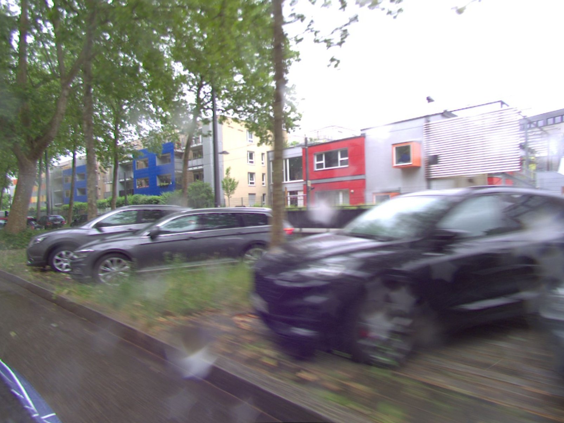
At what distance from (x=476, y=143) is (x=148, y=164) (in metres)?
43.0

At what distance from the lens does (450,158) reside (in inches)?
949

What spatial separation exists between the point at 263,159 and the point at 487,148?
31.4 meters

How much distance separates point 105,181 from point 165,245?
66936 millimetres

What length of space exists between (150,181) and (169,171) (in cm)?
527

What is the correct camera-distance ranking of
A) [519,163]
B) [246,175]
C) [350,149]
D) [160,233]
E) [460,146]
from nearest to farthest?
[160,233] < [519,163] < [460,146] < [350,149] < [246,175]

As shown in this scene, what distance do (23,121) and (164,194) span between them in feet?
83.1

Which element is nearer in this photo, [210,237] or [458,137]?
[210,237]

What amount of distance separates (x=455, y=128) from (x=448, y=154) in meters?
1.81

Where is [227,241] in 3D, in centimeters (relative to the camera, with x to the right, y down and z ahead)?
(-113, 62, 737)

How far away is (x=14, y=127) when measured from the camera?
729 inches

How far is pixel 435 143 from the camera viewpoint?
24868 mm

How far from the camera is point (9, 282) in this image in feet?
24.8

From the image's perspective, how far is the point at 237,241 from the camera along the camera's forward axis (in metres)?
7.45

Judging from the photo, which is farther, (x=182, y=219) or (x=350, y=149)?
(x=350, y=149)

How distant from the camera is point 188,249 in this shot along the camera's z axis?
23.5 ft

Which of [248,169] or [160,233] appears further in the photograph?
[248,169]

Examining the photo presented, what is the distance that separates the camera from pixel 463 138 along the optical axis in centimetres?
2346

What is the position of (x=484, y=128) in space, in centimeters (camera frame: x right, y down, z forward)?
(1325, -527, 2240)

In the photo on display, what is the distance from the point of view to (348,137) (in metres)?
30.0

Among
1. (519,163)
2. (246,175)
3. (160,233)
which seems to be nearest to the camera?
(160,233)

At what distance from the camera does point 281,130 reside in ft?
20.3

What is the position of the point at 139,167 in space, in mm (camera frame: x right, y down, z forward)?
(-22518, -6678, 56569)
